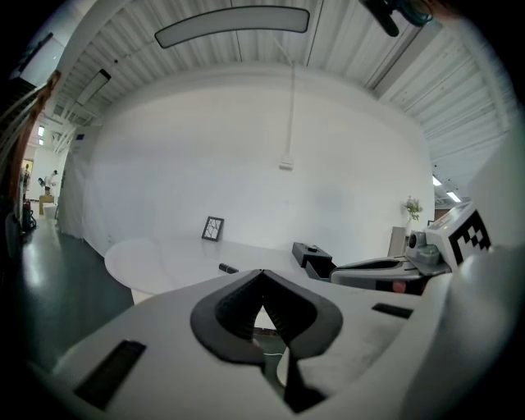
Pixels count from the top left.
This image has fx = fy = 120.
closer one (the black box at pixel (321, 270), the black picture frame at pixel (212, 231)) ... the black box
